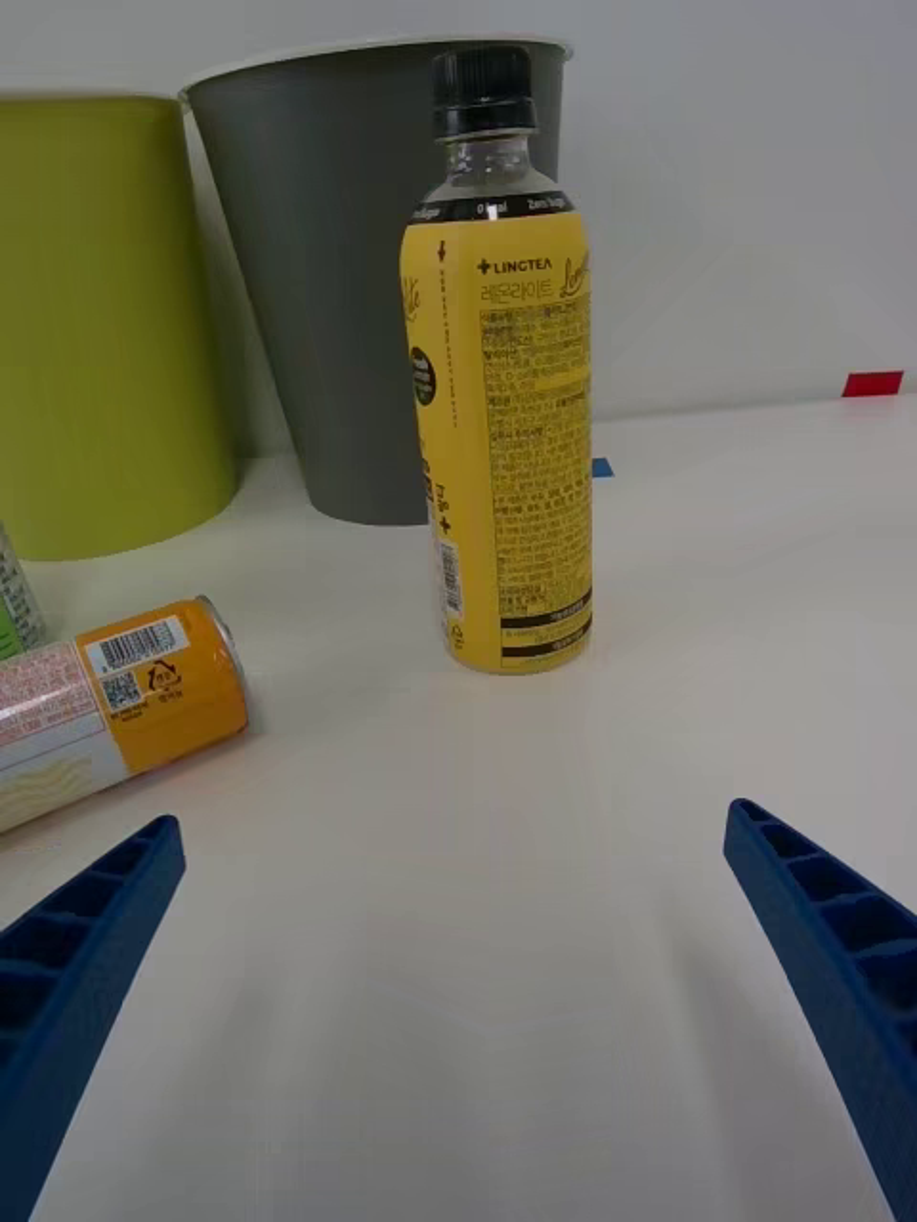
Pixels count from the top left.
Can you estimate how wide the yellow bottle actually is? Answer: 2.3 inches
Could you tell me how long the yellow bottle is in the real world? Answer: 8.0 inches
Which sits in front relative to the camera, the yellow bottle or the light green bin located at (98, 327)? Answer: the yellow bottle
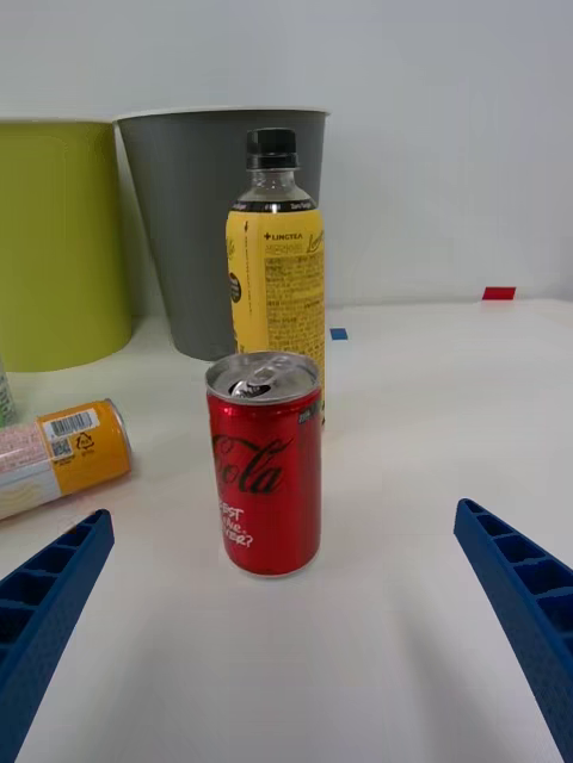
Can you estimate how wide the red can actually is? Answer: 1.9 inches
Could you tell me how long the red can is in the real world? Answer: 4.3 inches
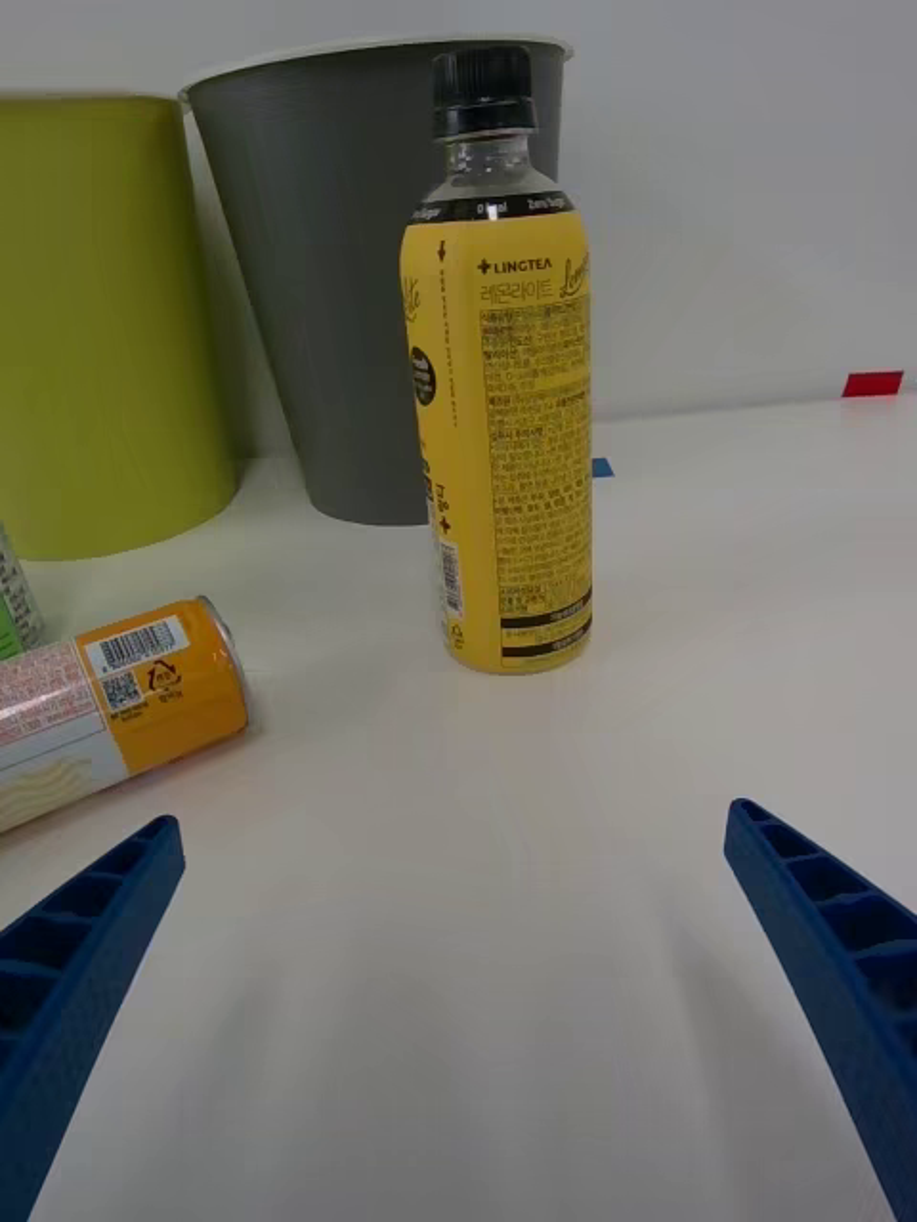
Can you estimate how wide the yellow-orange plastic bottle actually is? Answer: 2.3 inches
